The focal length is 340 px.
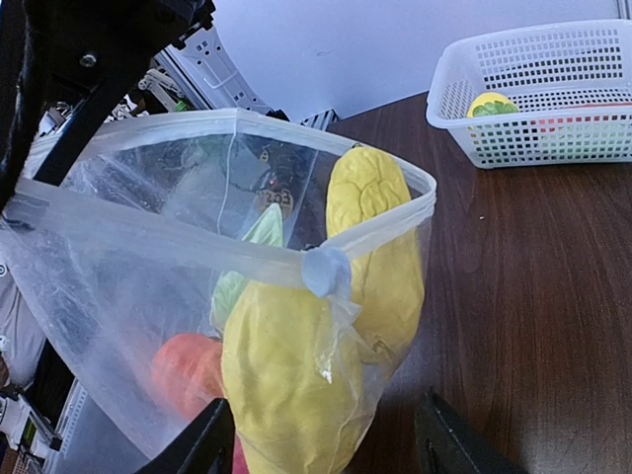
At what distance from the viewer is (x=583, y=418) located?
0.602 feet

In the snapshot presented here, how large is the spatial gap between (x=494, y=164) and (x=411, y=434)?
0.40 meters

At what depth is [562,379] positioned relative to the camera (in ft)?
0.70

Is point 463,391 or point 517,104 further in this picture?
point 517,104

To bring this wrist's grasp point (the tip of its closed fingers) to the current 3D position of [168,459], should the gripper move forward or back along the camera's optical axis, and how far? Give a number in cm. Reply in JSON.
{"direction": "back", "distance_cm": 3.6}

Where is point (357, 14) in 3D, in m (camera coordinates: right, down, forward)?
(0.076, -0.449, 0.580)

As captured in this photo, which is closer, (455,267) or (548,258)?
(548,258)

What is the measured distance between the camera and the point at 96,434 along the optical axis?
0.45m

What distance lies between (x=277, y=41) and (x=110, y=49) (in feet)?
2.25

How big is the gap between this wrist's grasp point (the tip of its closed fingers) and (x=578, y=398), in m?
0.25

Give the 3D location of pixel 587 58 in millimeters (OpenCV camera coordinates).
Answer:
(421, -278, 361)

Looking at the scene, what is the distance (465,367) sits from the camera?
27.2 cm

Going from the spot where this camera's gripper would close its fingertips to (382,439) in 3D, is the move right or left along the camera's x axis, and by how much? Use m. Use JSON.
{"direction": "right", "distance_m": 0.055}

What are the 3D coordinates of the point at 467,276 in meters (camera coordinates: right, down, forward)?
(0.155, 0.045, 0.331)

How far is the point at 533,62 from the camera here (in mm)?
419

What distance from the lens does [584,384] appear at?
0.20 m

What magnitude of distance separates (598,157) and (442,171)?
221 mm

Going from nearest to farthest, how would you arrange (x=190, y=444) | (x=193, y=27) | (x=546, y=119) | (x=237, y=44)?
(x=190, y=444) → (x=546, y=119) → (x=193, y=27) → (x=237, y=44)

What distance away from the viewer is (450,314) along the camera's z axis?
1.034ft

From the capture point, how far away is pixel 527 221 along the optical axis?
0.33 meters

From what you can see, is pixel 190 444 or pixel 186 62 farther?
pixel 186 62

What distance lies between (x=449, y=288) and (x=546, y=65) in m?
0.41

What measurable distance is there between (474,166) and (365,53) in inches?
15.29

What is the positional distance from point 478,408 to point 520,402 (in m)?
0.04

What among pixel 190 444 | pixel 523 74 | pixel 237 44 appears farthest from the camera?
pixel 237 44

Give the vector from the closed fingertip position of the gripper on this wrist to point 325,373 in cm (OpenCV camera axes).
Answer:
(0.0, -0.1, 2.9)

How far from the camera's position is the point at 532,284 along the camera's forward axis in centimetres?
28.4
